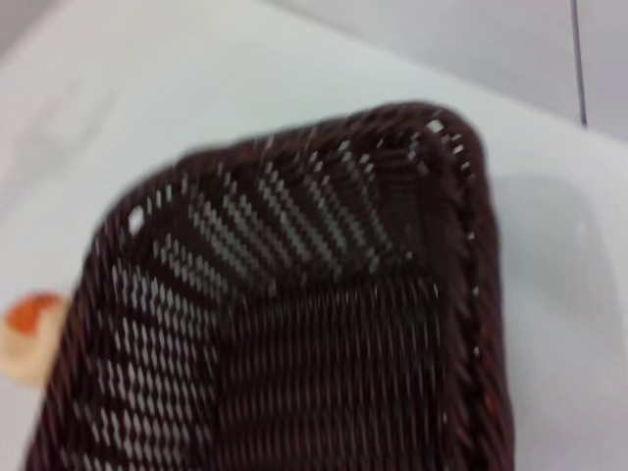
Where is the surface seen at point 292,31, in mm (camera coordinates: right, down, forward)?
(-24, -175, 509)

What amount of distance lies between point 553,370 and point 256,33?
1.238ft

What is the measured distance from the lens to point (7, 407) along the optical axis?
40.2cm

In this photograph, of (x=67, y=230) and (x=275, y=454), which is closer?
(x=275, y=454)

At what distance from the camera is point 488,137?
0.383 m

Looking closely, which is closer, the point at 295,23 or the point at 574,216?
the point at 574,216

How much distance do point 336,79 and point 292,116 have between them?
44 millimetres

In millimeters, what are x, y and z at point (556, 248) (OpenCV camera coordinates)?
(132, 7, 335)

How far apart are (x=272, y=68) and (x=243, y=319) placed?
225 millimetres

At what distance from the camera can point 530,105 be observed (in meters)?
0.374

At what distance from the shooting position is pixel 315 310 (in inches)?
14.47

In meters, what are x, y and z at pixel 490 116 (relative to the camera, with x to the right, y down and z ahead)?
(0.110, -0.079, 0.390)

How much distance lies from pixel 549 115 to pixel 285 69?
21.8cm

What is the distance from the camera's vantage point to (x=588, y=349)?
0.307m

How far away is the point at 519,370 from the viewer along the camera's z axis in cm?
31.4

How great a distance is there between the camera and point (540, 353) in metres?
0.314

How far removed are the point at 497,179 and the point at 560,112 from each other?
0.053 m

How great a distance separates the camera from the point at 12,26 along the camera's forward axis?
683 millimetres

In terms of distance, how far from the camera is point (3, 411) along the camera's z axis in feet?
1.315

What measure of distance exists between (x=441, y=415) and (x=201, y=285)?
6.33 inches
